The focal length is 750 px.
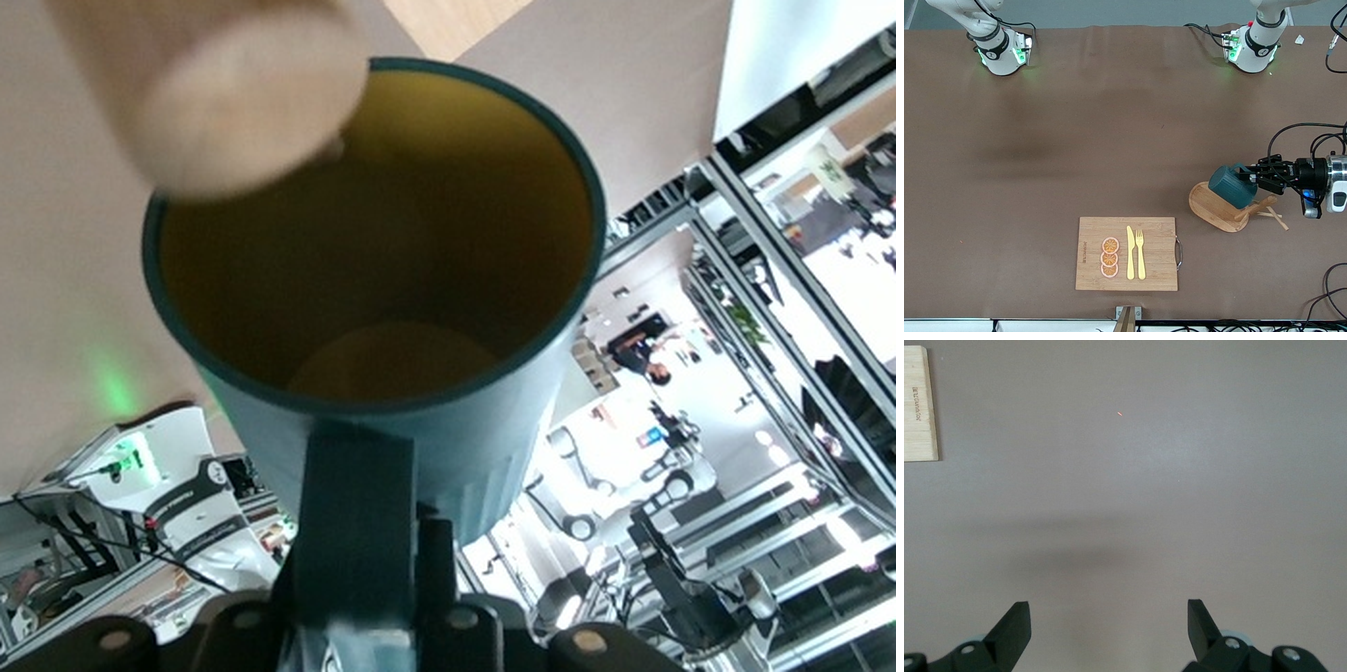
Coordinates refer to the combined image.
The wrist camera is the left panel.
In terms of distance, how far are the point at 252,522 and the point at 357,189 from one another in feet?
3.374

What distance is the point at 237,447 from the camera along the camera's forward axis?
4.325 feet

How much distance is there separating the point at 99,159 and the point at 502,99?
462mm

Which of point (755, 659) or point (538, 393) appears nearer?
point (538, 393)

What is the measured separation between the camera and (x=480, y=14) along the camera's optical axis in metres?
0.598

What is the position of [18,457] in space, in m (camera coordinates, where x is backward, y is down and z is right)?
(-0.941, 0.156, -0.553)

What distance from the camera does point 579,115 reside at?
0.965 metres

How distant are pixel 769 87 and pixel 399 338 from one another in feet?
4.589

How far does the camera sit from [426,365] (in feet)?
0.659

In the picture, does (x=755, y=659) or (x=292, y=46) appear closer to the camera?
(x=292, y=46)

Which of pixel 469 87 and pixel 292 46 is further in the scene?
pixel 469 87

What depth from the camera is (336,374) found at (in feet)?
0.662

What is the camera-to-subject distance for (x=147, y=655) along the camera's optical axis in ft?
0.358

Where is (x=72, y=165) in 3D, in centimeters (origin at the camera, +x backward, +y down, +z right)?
(-50.9, -11.9, -26.4)

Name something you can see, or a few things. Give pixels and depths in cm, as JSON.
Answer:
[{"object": "cup", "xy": [378, 279], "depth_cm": 19.4}]

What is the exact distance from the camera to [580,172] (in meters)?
0.135

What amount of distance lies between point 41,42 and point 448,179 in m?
0.355

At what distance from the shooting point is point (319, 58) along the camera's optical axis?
122mm
